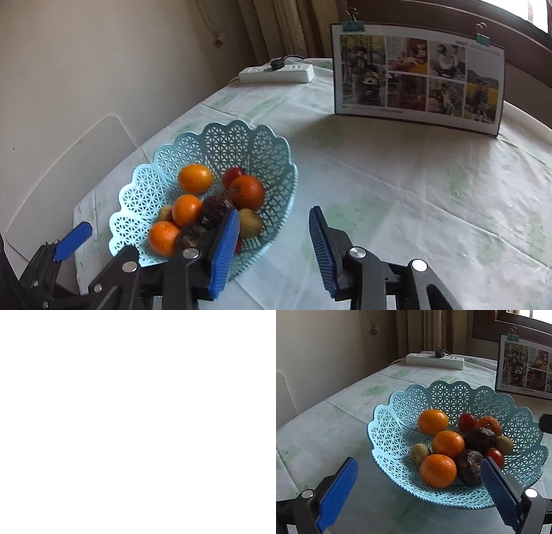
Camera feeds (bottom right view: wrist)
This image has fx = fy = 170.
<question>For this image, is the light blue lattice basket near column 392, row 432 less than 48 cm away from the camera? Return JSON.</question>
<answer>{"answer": true}</answer>
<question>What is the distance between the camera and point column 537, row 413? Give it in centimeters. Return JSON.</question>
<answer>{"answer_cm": 29.2}</answer>
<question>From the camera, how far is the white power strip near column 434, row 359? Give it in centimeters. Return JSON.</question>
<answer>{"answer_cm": 49.0}</answer>
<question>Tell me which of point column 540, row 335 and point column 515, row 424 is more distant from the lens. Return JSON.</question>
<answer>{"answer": "point column 540, row 335"}</answer>
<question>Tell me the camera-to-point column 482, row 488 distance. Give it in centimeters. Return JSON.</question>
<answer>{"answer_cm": 16.3}</answer>
